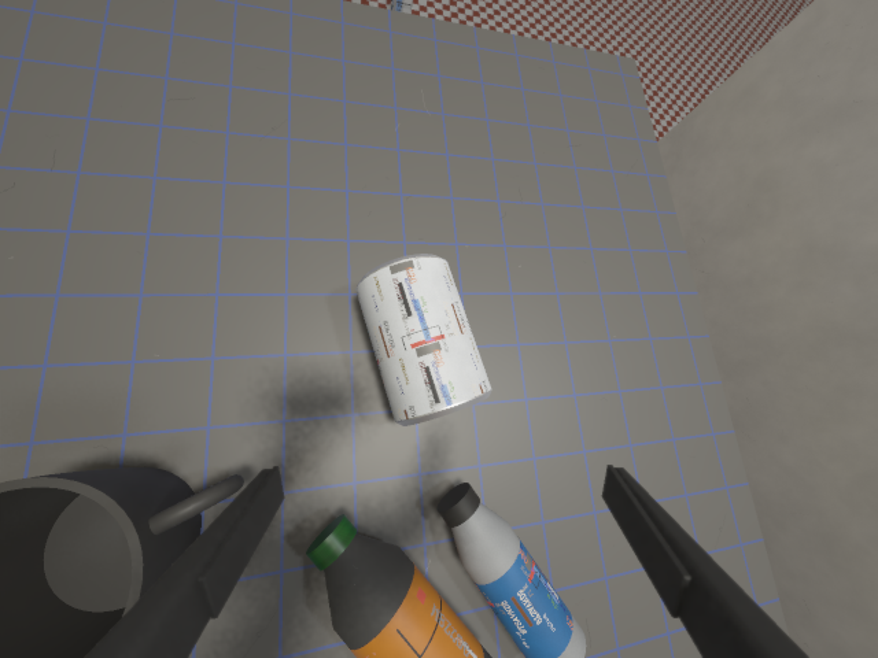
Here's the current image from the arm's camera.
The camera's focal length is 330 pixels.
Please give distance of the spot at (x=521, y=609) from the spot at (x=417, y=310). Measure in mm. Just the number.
209
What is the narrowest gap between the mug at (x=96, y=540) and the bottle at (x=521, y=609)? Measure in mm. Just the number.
129
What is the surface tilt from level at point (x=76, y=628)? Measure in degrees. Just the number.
84
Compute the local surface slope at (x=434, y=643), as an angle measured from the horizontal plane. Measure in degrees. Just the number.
28
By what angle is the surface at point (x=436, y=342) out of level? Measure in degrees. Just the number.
0
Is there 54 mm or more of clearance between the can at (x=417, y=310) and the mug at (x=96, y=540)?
Yep
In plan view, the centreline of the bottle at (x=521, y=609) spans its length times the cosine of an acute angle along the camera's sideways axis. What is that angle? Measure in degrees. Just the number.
54
